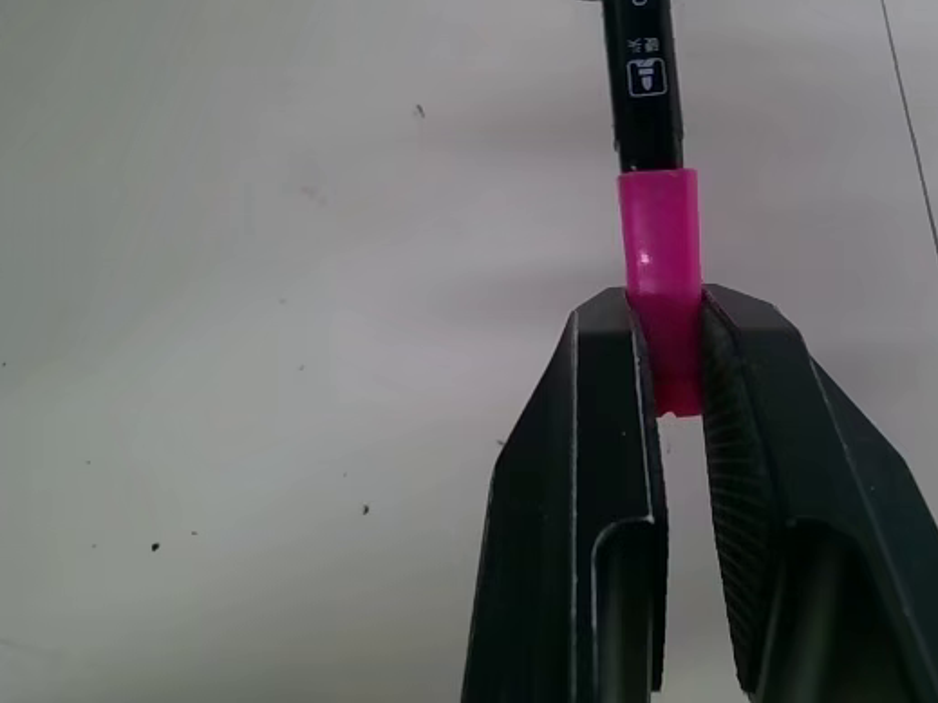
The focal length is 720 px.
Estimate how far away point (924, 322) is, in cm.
22.6
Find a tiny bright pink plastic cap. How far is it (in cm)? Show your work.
Location: (656, 271)
Edge pixels: (656, 170), (673, 413)
Size in the image = sqrt((673 - 656)^2 + (413 - 170)^2) = 244 px
True size ≈ 3.2 cm
Depth = focal length * true size / size in the image = 720 * 3.2 / 244 = 9.4 cm
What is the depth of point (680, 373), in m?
0.093
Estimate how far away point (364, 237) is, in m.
0.205
